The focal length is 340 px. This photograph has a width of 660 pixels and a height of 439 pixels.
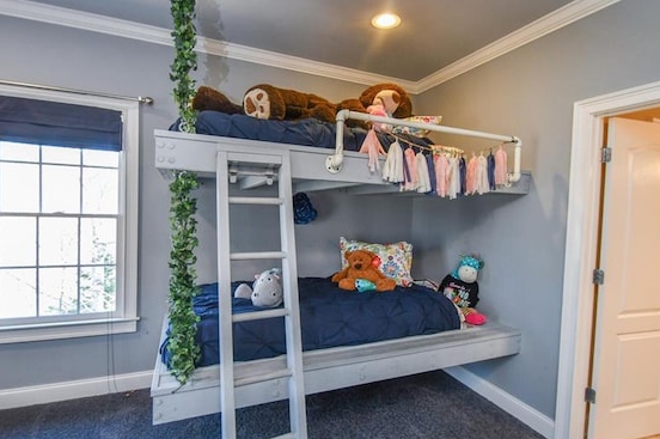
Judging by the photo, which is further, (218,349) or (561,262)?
(561,262)

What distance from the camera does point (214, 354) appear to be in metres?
1.80

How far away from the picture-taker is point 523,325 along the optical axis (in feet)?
7.94

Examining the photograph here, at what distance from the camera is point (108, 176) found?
8.99 ft

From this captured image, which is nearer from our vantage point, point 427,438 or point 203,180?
point 427,438

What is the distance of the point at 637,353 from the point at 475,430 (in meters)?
1.16

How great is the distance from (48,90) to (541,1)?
3.36 m

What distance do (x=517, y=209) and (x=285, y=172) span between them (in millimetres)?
1795

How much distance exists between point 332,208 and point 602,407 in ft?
8.03

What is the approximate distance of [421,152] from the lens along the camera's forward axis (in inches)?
79.2

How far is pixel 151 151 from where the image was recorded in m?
2.77

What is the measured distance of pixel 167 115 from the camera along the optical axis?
2802 mm

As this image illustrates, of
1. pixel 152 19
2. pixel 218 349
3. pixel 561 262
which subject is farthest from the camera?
pixel 152 19

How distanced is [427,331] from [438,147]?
1.22m

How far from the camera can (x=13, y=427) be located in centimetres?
237

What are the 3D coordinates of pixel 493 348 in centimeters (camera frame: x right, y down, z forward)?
(114, 89, 236)

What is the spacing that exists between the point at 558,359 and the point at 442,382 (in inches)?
42.5

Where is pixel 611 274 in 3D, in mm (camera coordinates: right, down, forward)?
(1761, 342, 2060)

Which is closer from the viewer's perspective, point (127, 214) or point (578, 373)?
point (578, 373)

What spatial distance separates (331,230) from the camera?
335 centimetres

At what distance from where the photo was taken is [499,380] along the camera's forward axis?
8.55 feet

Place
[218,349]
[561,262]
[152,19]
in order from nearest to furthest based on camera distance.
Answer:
[218,349] < [561,262] < [152,19]

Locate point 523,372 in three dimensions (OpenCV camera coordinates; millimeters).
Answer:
(1381, 1087, 2414)
